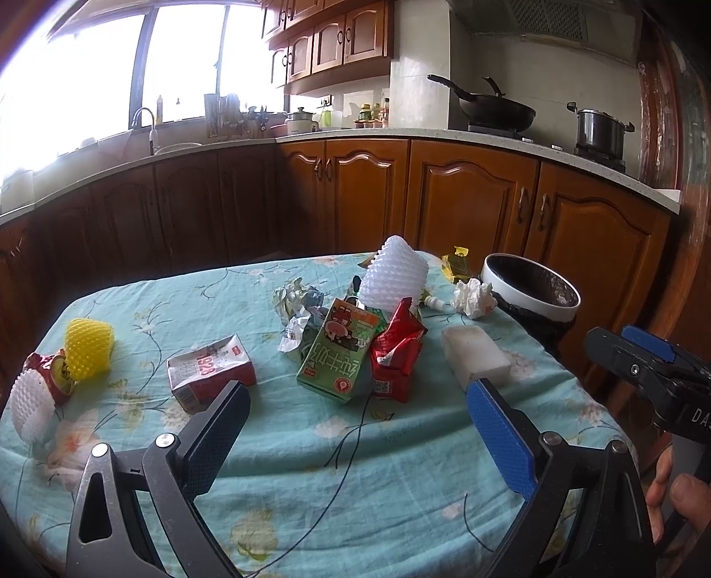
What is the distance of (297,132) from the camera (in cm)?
145.9

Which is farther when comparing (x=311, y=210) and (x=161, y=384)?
(x=311, y=210)

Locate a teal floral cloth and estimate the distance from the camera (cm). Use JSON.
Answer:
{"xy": [378, 466], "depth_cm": 18.8}

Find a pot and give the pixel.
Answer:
[599,129]

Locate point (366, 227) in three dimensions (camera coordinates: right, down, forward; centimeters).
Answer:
(3.2, -32.5, 114.9)

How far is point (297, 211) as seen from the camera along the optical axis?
56.03 inches

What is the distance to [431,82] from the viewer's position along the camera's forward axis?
92.0 centimetres

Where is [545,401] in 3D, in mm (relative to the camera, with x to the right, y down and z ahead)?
(198, 103, 229)

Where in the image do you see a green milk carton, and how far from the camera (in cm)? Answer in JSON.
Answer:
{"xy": [339, 351], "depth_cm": 24.4}

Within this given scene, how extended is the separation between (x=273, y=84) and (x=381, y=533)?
241.4 centimetres

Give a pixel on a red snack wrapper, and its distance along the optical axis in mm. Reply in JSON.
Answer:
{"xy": [395, 351], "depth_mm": 219}

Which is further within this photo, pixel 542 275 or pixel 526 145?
pixel 526 145

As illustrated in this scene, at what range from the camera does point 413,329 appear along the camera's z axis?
0.25 meters

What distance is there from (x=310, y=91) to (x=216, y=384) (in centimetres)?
229.4

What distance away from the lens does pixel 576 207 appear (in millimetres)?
564

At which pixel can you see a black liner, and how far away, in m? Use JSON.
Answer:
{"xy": [533, 289], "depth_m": 0.508}

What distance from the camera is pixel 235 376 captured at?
0.24 m

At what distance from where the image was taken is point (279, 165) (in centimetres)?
137.8

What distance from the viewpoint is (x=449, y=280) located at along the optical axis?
45.5 centimetres

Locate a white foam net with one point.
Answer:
[395, 276]

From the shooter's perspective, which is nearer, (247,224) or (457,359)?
(457,359)

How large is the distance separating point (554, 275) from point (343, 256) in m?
0.44

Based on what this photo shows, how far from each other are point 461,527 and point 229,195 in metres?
1.57
